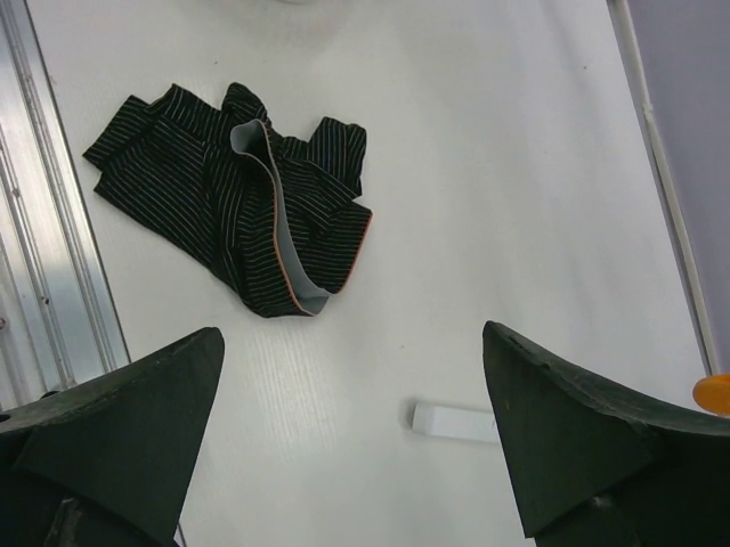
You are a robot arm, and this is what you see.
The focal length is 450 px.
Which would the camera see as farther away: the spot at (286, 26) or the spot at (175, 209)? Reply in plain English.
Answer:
Between the spot at (286, 26) and the spot at (175, 209), the object deeper in the scene is the spot at (286, 26).
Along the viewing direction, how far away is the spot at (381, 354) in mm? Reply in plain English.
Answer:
Looking through the camera, the spot at (381, 354) is about 450 mm away.
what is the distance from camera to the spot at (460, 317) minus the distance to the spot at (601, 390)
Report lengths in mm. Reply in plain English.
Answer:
The depth gap between the spot at (601, 390) and the farther spot at (460, 317) is 400 mm.
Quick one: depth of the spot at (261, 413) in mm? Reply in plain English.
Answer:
From the viewpoint of this photo, the spot at (261, 413) is 400 mm away.
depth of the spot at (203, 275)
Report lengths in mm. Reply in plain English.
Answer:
The estimated depth of the spot at (203, 275) from the camera is 391 mm.
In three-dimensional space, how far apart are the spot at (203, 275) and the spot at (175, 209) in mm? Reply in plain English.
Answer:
The 3D distance between the spot at (203, 275) and the spot at (175, 209) comes to 60 mm.
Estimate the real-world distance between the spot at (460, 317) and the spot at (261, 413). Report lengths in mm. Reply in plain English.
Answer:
The distance of the spot at (460, 317) from the spot at (261, 413) is about 227 mm.
